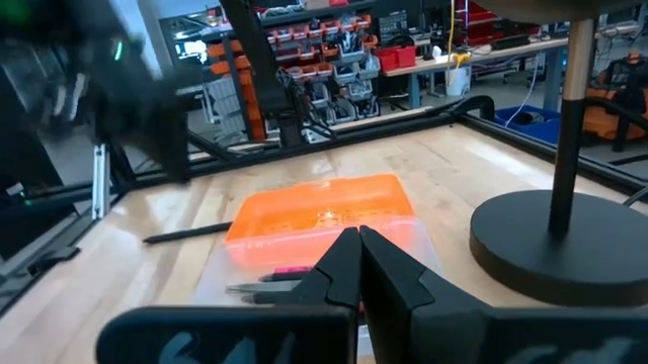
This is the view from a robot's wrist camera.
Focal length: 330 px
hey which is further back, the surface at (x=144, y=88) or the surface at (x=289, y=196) surface at (x=289, y=196)
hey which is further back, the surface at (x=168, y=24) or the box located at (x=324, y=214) surface at (x=168, y=24)
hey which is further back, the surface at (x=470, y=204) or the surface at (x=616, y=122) surface at (x=616, y=122)
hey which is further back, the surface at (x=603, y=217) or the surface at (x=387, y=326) surface at (x=603, y=217)
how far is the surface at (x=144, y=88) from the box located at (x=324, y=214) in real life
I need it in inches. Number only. 10.0
